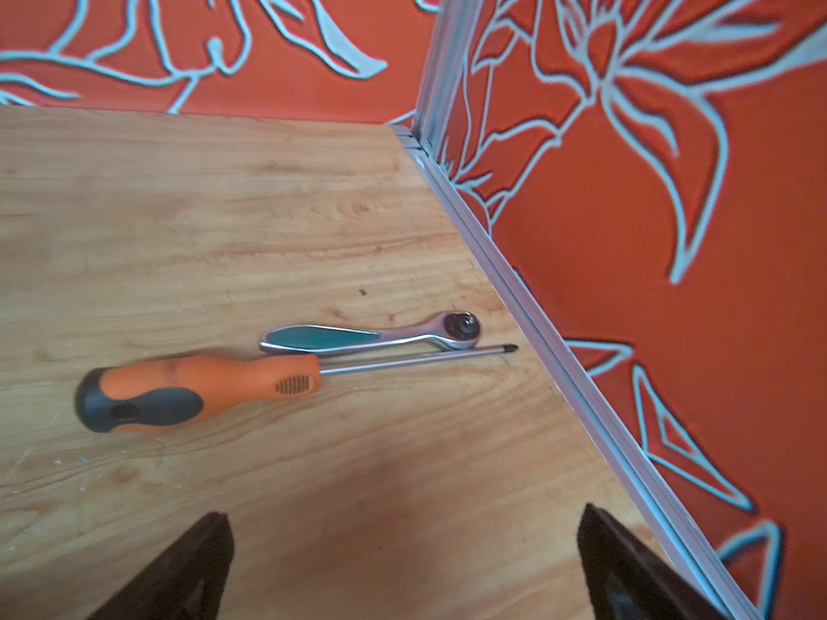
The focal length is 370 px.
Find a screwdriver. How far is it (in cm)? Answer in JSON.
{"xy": [145, 396], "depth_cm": 17.0}
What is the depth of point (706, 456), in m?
0.26
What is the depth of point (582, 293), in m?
0.34
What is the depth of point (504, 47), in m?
0.39
